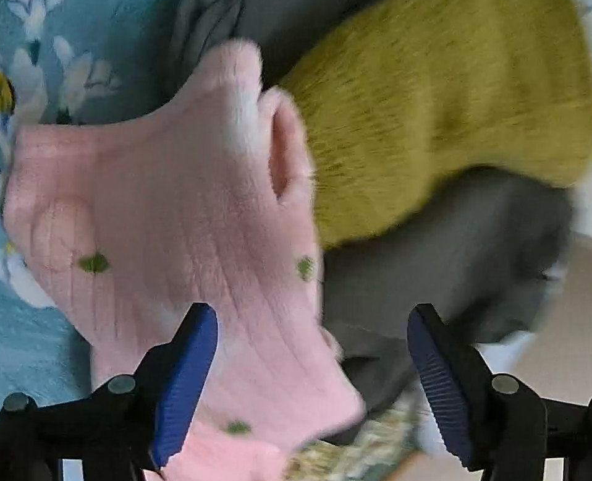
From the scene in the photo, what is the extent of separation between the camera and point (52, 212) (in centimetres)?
17.6

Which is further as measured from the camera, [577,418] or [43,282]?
[43,282]

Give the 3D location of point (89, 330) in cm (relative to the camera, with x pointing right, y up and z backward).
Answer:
(-11.6, -5.3, -18.8)

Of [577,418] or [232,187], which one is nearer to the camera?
[577,418]

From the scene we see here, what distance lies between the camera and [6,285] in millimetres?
186

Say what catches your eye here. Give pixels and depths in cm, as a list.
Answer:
- pink garment (188, 234): 14.8 cm

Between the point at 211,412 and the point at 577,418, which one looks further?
the point at 211,412

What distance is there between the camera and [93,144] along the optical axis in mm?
176

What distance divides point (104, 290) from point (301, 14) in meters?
0.19

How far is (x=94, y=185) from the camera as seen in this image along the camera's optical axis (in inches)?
7.15

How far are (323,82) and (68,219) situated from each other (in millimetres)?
152

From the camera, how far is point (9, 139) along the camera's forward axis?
16.0 centimetres

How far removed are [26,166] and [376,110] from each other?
0.19m

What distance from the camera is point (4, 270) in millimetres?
182

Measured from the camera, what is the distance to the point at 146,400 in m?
0.07

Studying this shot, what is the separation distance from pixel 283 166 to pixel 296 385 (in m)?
0.10

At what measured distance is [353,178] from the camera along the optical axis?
0.617 feet

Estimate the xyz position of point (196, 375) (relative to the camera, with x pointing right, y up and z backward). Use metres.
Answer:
(-0.027, -0.037, -0.096)
